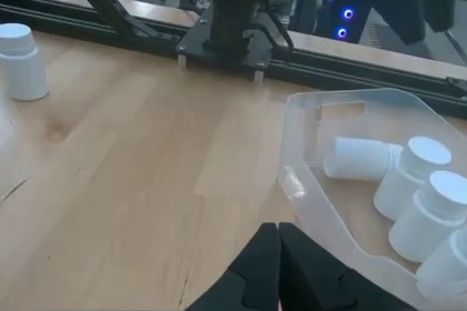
What's the bottle seen at (x=21, y=62)'s width? Roughly is fine. Tell me briefly. Answer: The bottle seen at (x=21, y=62) measures 4 centimeters across.
